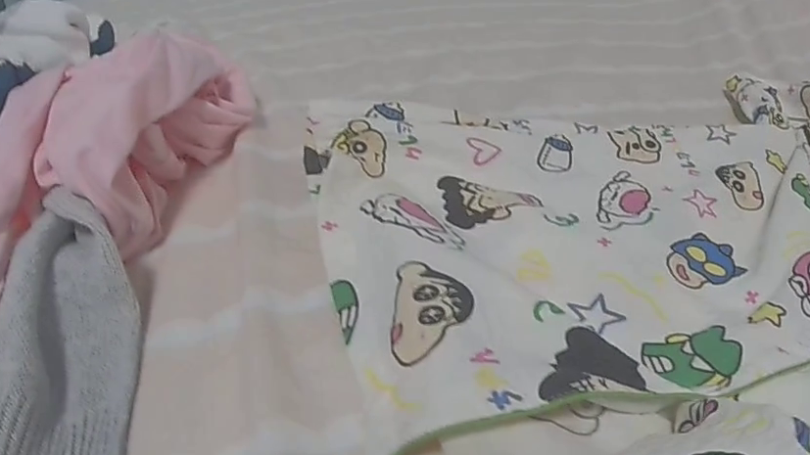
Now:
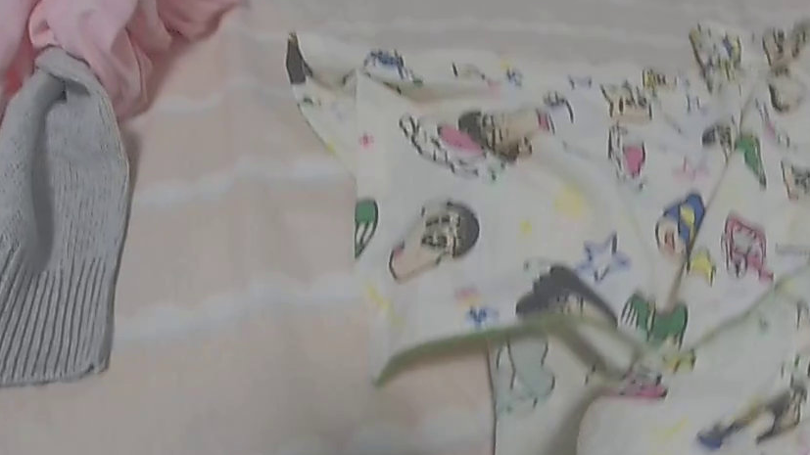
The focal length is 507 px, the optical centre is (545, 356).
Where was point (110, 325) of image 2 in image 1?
out of view
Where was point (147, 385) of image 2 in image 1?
out of view
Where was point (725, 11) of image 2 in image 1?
[755, 62]
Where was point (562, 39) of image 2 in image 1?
[589, 118]
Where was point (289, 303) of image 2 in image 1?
[309, 453]
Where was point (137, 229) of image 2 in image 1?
[150, 375]
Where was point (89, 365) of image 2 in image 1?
out of view
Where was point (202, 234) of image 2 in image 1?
[216, 378]
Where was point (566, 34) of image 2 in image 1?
[593, 112]
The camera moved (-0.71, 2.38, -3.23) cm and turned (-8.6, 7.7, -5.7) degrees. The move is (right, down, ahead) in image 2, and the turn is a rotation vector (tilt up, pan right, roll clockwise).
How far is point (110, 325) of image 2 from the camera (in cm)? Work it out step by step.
Same point in image 1: out of view, so can't triangulate
Depth by eye ≈ 17.8 cm
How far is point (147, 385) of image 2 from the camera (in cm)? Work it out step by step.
Same point in image 1: out of view, so can't triangulate
Depth by eye ≈ 17.5 cm
